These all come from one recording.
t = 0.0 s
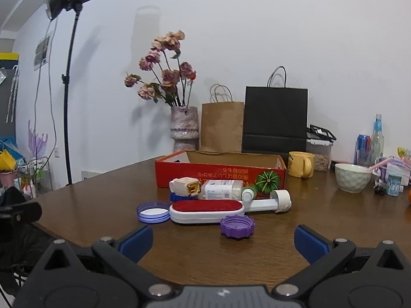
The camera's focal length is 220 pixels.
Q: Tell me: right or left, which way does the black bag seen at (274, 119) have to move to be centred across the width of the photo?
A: Left.
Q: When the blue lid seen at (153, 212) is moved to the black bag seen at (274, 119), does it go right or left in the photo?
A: Right.
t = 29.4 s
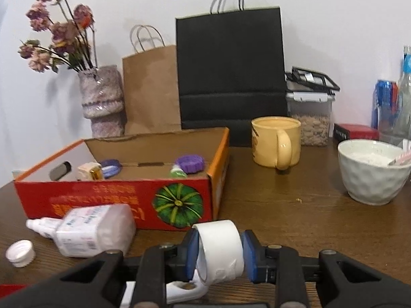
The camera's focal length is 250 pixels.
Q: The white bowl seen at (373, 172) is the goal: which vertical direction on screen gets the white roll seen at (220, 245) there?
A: Up.
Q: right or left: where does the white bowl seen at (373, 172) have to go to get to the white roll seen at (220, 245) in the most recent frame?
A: Left.
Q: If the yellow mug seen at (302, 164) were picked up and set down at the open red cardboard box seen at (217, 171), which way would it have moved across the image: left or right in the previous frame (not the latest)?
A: Left.
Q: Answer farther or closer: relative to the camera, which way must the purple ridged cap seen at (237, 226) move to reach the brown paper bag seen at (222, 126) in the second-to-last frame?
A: Farther.
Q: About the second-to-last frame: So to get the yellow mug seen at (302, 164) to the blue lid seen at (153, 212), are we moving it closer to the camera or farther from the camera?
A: Closer.
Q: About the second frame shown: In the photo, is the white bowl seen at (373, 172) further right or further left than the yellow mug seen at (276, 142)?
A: Right.
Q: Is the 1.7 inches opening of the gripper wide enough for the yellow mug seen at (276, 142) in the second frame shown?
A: No.
